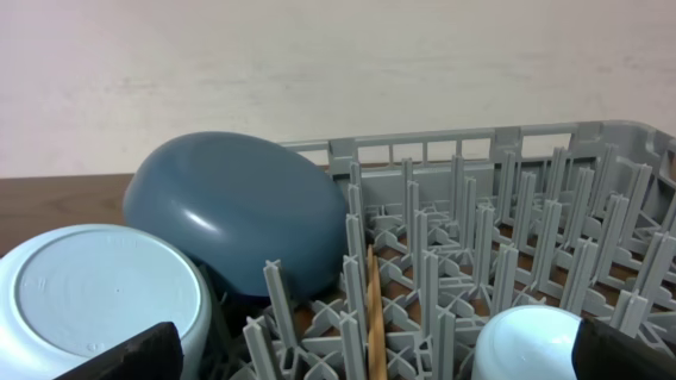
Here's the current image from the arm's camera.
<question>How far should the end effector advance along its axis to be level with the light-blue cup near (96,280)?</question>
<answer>About 88 mm.</answer>
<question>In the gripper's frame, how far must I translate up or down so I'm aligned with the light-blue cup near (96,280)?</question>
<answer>Go 40 mm down.</answer>
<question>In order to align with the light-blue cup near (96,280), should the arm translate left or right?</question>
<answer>That's left.</answer>
